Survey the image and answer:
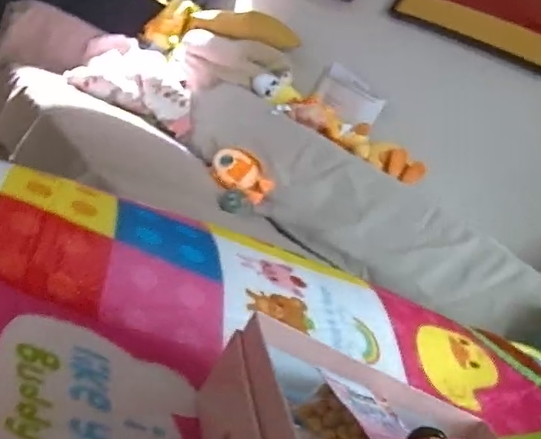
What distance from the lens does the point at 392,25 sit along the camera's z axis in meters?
1.92

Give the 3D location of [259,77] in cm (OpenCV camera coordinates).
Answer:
(-5.0, -51.0, 201.6)

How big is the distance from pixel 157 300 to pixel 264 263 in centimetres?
16.2

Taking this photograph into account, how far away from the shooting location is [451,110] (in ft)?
5.46

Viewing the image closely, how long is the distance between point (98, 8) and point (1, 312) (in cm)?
217.6

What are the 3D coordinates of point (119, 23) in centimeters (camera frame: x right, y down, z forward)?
(-63.9, -83.0, 224.6)

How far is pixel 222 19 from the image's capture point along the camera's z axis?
213.2cm

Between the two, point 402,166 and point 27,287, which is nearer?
point 27,287

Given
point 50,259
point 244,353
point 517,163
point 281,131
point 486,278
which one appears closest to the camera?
point 244,353

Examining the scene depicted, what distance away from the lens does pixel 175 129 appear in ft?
6.42

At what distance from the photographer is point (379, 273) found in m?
1.34

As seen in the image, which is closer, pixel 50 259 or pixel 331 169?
pixel 50 259

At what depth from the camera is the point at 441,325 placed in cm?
63.4

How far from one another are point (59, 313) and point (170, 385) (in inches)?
3.18

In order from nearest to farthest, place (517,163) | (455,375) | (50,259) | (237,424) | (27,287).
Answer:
(237,424)
(27,287)
(50,259)
(455,375)
(517,163)

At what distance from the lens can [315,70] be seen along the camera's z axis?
2.08m

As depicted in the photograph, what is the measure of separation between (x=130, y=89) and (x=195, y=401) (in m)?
1.72

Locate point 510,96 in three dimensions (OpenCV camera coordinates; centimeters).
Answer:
(68.1, -38.0, 154.7)

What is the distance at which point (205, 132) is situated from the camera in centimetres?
193.3

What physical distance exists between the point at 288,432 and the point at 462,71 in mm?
1672

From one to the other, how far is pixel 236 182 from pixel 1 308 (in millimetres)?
1309

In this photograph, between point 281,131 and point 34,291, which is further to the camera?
point 281,131

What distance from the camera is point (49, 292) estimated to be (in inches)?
13.71
